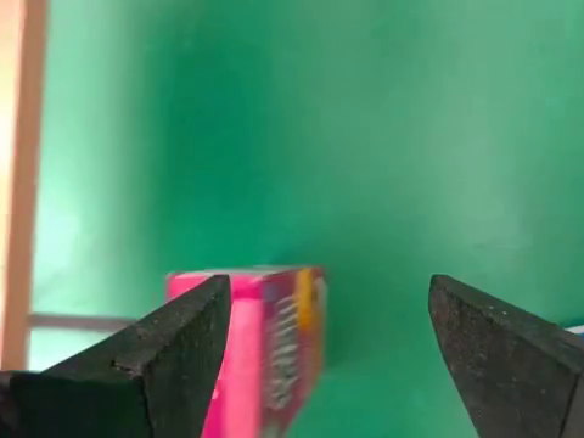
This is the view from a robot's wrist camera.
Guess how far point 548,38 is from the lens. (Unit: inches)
8.9in

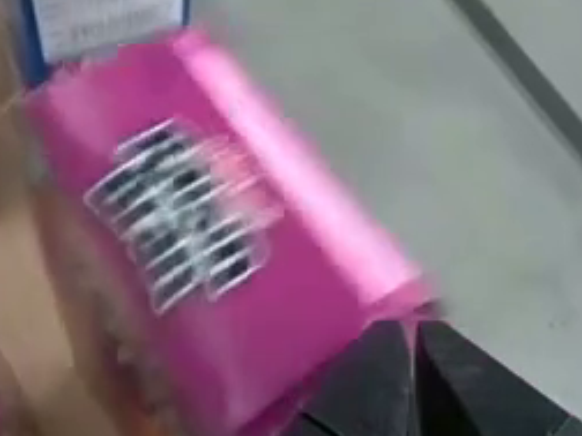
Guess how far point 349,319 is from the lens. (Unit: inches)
4.4in

